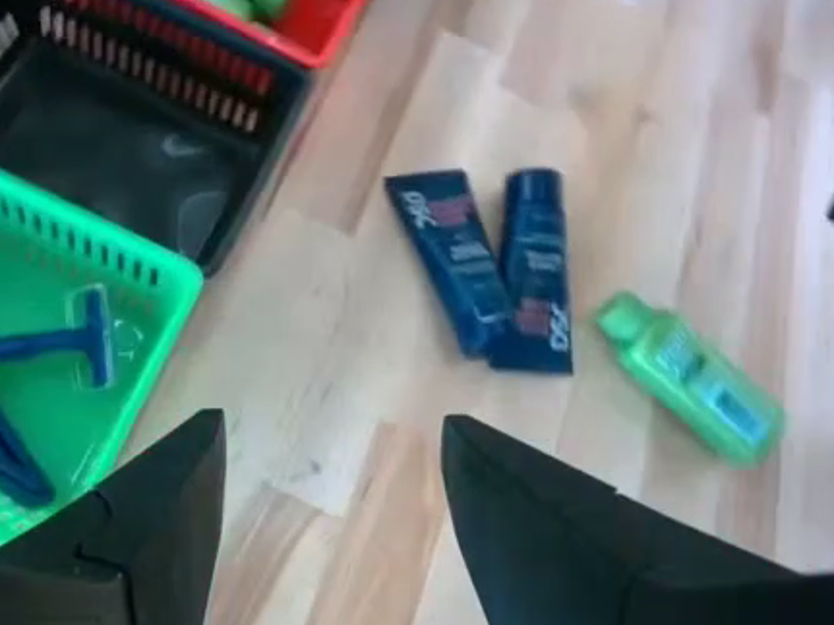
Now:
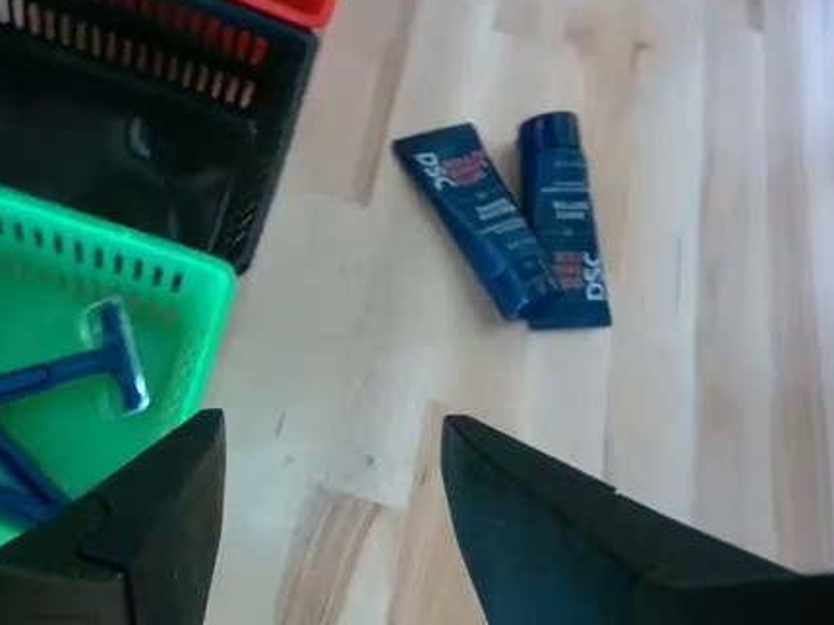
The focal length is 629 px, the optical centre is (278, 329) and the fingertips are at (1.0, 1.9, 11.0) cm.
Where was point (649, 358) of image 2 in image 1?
[605, 411]
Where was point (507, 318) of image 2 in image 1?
[468, 354]
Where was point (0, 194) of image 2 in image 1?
[9, 181]
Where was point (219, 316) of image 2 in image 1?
[182, 312]
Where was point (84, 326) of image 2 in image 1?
[69, 306]
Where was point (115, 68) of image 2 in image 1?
[137, 84]
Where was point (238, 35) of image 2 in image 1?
[246, 67]
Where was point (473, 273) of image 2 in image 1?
[442, 309]
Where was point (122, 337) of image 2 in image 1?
[101, 321]
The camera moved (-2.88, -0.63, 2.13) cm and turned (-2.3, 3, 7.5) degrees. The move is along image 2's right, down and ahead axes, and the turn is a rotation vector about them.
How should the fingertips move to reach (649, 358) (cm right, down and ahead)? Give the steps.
Same point in image 1: (605, 411)
Lens distortion: small
With the camera's turn undone = (605, 411) rotated by (2.3, -3, -7.5) degrees = (569, 344)
Shift in x = 569 - 649 = -80 px
Pixels from centre = 569 - 278 = 291 px
Depth = (focal length * move right - pixels from centre * move ahead) / shift = (629 * (-2.88) - 291 * 2.13) / (-80) = (-1811.52 - 619.83) / (-80) = -2431.35 / (-80) = 30.4 cm
Right of the camera ~ 18.1 cm
Down from the camera ~ 1.4 cm
From the fingertips = (right, down, depth) - fingertips = (18.1, 1.4, 30.4) - (1.0, 1.9, 11.0) = (17.1, -0.5, 19.4) cm
Is that point where the fingertips would close? no
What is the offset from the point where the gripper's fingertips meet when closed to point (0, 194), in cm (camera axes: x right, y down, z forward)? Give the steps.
Same point in image 1: (9, 181)
Lens distortion: small
With the camera's turn undone = (9, 181) rotated by (2.3, -3, -7.5) degrees = (-53, 190)
Shift in x = -53 - 0 = -53 px
Pixels from centre = -53 - 278 = -331 px
Depth = (focal length * move right - pixels from centre * move ahead) / shift = (629 * (-2.88) - (-331) * 2.13) / (-53) = (-1811.52 - (-705.03)) / (-53) = -1106.49 / (-53) = 20.9 cm
Right of the camera = (x - centre x) * depth / focal length = (0 - 278) * 20.9 / 629 = -9.2 cm
Down from the camera = (y - centre y) * depth / focal length = (194 - 329) * 20.9 / 629 = -4.5 cm
From the fingertips = (right, down, depth) - fingertips = (-9.2, -4.5, 20.9) - (1.0, 1.9, 11.0) = (-10.2, -6.4, 9.9) cm
Is that point where the fingertips would close? no
